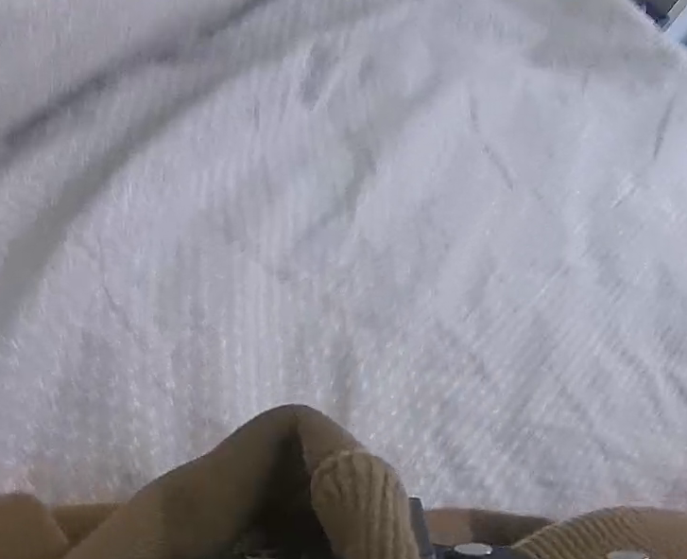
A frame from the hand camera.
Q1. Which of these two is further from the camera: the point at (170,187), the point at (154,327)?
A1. point at (170,187)

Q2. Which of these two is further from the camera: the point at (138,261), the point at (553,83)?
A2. point at (553,83)

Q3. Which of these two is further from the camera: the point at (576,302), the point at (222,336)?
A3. point at (576,302)

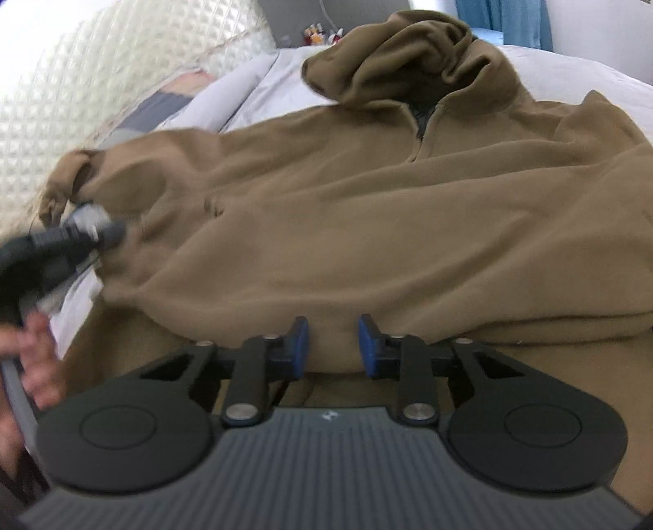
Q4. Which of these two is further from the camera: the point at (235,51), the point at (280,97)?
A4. point at (235,51)

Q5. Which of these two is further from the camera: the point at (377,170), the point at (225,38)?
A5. point at (225,38)

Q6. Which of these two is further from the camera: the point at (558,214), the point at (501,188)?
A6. point at (501,188)

